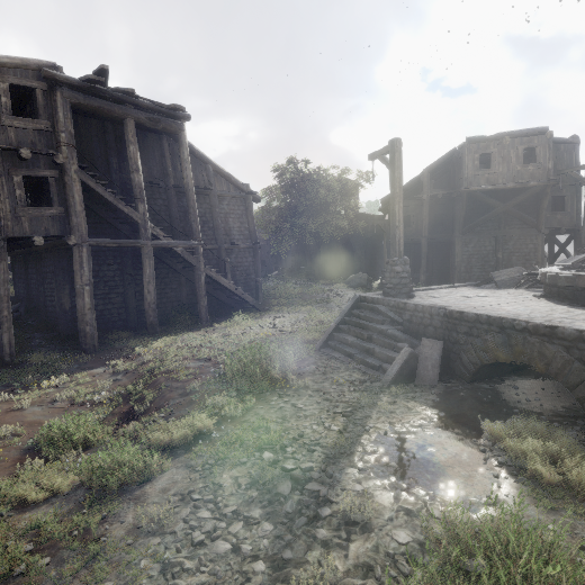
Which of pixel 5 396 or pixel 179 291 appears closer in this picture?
pixel 5 396

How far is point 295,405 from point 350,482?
2.67 meters

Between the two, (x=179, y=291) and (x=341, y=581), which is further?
(x=179, y=291)

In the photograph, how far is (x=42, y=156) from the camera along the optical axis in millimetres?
12870

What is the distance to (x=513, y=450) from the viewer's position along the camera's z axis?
15.7ft

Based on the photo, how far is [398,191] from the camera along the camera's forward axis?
10893 mm

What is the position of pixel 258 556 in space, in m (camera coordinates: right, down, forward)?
(-0.34, 2.68, 3.60)

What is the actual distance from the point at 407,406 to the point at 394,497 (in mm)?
2710

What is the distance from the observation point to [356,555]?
349 centimetres

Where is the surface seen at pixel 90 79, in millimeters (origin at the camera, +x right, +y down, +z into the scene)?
(-6774, -7181, 12928)

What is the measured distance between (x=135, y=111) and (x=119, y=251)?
18.7 ft

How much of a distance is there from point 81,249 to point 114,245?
112cm

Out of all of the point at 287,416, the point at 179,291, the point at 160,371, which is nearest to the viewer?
the point at 287,416

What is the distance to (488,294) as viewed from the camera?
35.7ft

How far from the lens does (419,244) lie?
31822 mm

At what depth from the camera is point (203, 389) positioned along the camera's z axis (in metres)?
8.49

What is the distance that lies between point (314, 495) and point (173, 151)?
17.8 metres

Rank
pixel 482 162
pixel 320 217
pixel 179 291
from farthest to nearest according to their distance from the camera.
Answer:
pixel 320 217
pixel 482 162
pixel 179 291

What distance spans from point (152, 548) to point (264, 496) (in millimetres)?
1322

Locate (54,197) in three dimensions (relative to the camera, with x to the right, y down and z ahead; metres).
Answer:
(-8.09, -3.22, 13.04)

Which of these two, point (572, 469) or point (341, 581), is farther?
point (572, 469)

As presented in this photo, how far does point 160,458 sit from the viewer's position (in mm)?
5699

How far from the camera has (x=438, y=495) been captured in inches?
167
